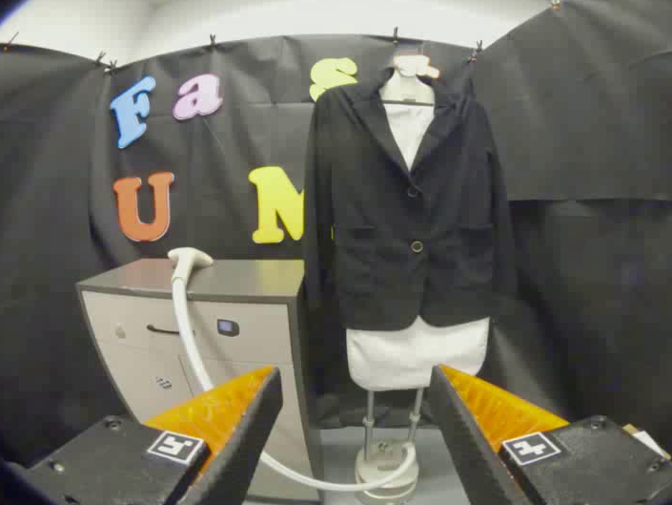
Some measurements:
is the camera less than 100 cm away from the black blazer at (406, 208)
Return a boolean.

True

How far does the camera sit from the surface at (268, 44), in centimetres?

96.8 cm

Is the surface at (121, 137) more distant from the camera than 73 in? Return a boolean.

False

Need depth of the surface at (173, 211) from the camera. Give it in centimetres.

109.0 cm

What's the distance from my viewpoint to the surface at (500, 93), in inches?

34.7 in

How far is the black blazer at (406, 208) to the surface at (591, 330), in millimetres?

658 mm

